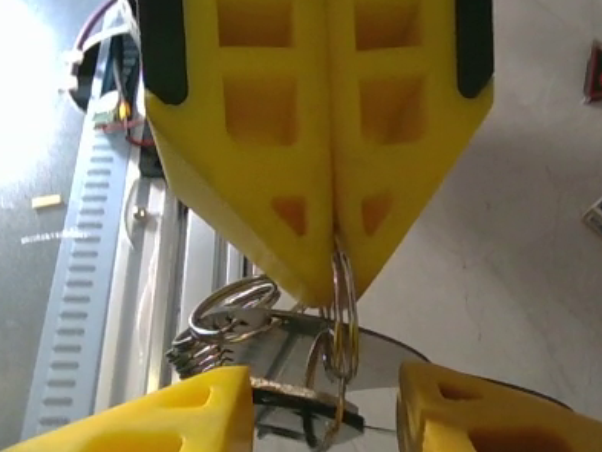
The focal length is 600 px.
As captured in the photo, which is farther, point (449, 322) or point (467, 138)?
point (449, 322)

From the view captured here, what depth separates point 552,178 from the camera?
464 millimetres

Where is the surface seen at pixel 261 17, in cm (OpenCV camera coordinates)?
(-0.6, -2.9, 8.2)

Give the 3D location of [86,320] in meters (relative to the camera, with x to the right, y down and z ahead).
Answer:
(-0.143, 0.063, 0.410)

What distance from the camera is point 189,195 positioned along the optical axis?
0.294ft

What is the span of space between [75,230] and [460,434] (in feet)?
1.336

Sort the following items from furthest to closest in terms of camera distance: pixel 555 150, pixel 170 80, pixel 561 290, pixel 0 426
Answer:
pixel 555 150, pixel 561 290, pixel 0 426, pixel 170 80

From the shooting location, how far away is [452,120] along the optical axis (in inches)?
3.37

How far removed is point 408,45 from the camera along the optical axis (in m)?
0.087

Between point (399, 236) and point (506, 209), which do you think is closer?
point (399, 236)

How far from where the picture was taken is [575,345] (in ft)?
1.348

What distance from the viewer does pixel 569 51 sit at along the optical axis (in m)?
0.517

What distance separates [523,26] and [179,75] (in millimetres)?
525

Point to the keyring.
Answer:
(342,301)

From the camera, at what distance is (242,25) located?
0.273 feet

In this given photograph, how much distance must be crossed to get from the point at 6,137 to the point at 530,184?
408mm

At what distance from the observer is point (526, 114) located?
488 mm

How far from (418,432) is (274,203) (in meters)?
0.035
